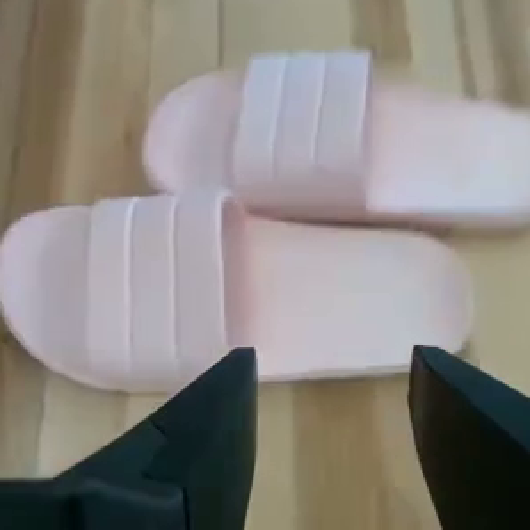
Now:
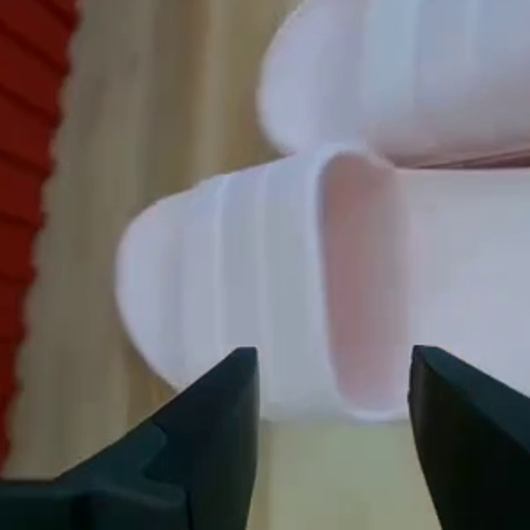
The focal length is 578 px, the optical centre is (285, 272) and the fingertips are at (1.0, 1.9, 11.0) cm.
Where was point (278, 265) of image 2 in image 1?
[186, 271]
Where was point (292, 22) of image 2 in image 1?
[173, 98]
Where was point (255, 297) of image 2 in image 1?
[164, 295]
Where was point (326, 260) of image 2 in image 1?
[220, 270]
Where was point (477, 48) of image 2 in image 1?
[316, 148]
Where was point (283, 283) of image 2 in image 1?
[191, 285]
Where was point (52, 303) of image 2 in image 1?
out of view
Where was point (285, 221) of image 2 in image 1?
[193, 239]
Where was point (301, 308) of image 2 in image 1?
[206, 304]
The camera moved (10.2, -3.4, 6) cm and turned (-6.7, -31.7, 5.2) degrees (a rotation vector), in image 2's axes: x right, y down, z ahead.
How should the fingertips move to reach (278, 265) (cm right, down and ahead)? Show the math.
In image 1: (186, 271)
Lens distortion: small
Without the rotation = (186, 271) rotated by (6.7, 31.7, -5.2) degrees = (516, 193)
Disparity in x = 516 - 278 = 238 px
Pixels from centre = 516 - 285 = 231 px
Depth = (focal length * move right - pixels from centre * move ahead) / disparity = (578 * 10.2 - 231 * 6) / 238 = (5895.6 - 1386) / 238 = 4509.6 / 238 = 18.9 cm
Right of the camera = (x - centre x) * depth / focal length = (278 - 285) * 18.9 / 578 = -0.2 cm
Down from the camera = (y - centre y) * depth / focal length = (265 - 272) * 18.9 / 578 = -0.2 cm
Offset = (right, down, depth) - fingertips = (-0.2, -0.2, 18.9) - (1.0, 1.9, 11.0) = (-1.2, -2.1, 7.9) cm
Between the fingers? no
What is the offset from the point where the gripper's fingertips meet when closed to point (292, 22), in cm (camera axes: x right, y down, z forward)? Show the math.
In image 1: (173, 98)
Lens distortion: small
Without the rotation = (173, 98) rotated by (6.7, 31.7, -5.2) degrees = (485, 7)
Disparity in x = 485 - 292 = 193 px
Pixels from centre = 485 - 285 = 200 px
Depth = (focal length * move right - pixels from centre * move ahead) / disparity = (578 * 10.2 - 200 * 6) / 193 = (5895.6 - 1200) / 193 = 4695.6 / 193 = 24.3 cm
Right of the camera = (x - centre x) * depth / focal length = (292 - 285) * 24.3 / 578 = 0.3 cm
Down from the camera = (y - centre y) * depth / focal length = (22 - 272) * 24.3 / 578 = -10.5 cm
Offset = (right, down, depth) - fingertips = (0.3, -10.5, 24.3) - (1.0, 1.9, 11.0) = (-0.7, -12.4, 13.3) cm
Between the fingers? no
